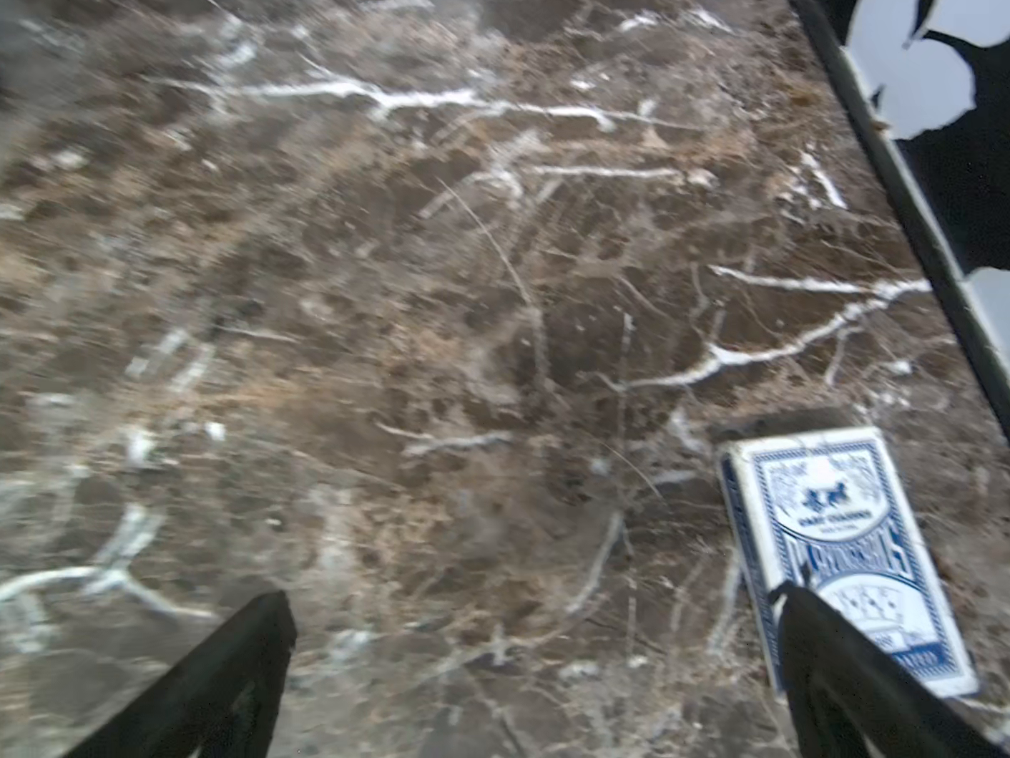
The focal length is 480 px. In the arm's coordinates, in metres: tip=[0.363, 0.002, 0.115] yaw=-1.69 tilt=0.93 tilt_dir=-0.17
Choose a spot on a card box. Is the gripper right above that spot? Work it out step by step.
Card box: at (841, 552)
Where the gripper would land: (507, 607)
Offset right in the image ≈ 0.130 m
Offset up in the image ≈ 0.020 m
Image right, in the arm's axes = (cos(yaw), sin(yaw)) = (cos(-1.69), sin(-1.69)) = (-0.119, -0.993)
Image up, in the arm's axes = (-sin(yaw), cos(yaw)) = (0.993, -0.119)
Move = offset right × image right + offset up × image up = 0.130 × (-0.119, -0.993) + 0.020 × (0.993, -0.119) = (0.004, -0.131) m
Goal = tip + move = (0.363, 0.002) + (0.004, -0.131) = (0.367, -0.129) m
Length of the move = √(0.004² + (-0.131)²) = 0.131 m
Lined up (within 0.02 m)? 0.131 ≥ 0.02, so no
